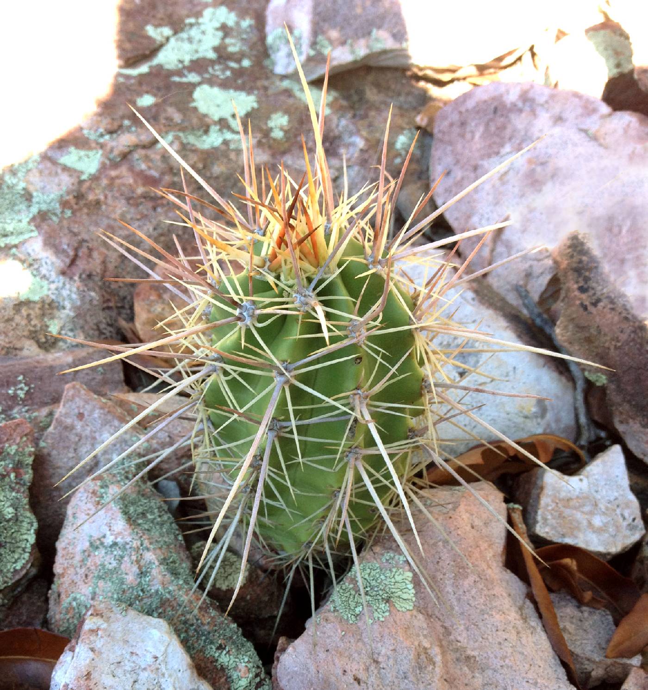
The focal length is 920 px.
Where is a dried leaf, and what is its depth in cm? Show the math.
Position in the image: (501, 459)
Opposite edges: (427, 476), (572, 443)
Size in the image = √((572 - 427)² + (476 - 443)²) = 149 px
Real size ≈ 4.1 cm
Depth = focal length · real size / size in the image = 920 · 4.1 / 149 = 25.3 cm
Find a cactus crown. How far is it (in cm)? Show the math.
Position in the image: (308, 358)
Opposite edges: (296, 56), (308, 565)
Size in the image = √((308 - 296)² + (565 - 56)²) = 509 px
Real size ≈ 11.2 cm
Depth = focal length · real size / size in the image = 920 · 11.2 / 509 = 20.2 cm
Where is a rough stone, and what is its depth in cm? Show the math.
Position in the image: (498, 374)
Opposite edges: (433, 264), (532, 433)
Size in the image = √((532 - 433)² + (433 - 264)²) = 196 px
Real size ≈ 5.7 cm
Depth = focal length · real size / size in the image = 920 · 5.7 / 196 = 26.8 cm
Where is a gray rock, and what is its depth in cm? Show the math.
Position in the image: (584, 506)
Opposite edges: (516, 494), (640, 515)
Size in the image = √((640 - 516)² + (515 - 494)²) = 126 px
Real size ≈ 3.3 cm
Depth = focal length · real size / size in the image = 920 · 3.3 / 126 = 24.1 cm
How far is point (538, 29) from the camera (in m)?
0.34
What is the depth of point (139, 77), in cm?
33.9
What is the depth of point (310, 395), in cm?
19.7
